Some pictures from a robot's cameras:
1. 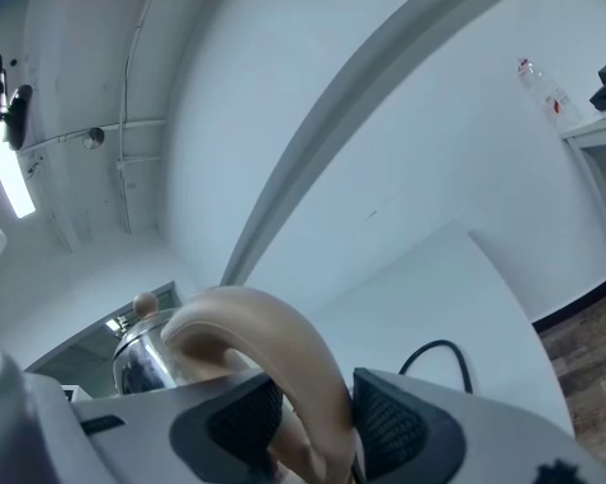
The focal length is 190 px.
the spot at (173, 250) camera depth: 2382 millimetres
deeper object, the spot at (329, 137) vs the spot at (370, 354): the spot at (329, 137)
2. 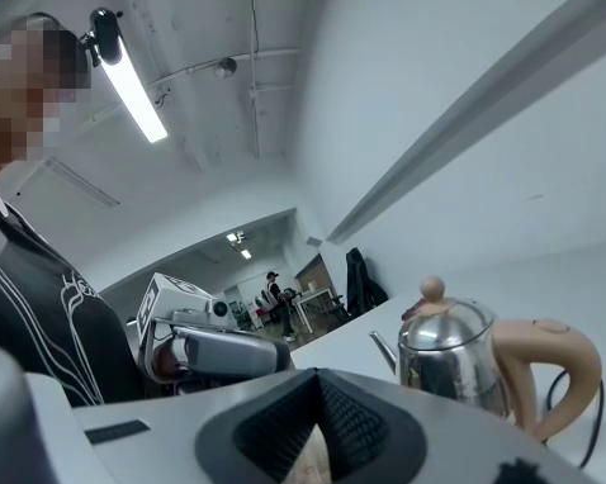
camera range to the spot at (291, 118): 2217 millimetres
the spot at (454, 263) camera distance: 953 millimetres
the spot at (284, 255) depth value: 4675 millimetres
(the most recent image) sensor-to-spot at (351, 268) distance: 1805 millimetres
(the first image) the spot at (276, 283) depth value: 1464 millimetres
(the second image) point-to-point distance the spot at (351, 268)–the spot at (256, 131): 2065 millimetres
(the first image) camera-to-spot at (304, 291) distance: 1292 millimetres
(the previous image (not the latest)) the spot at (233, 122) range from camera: 1035 millimetres
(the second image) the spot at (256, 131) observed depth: 2342 millimetres
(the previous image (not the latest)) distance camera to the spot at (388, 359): 224 millimetres
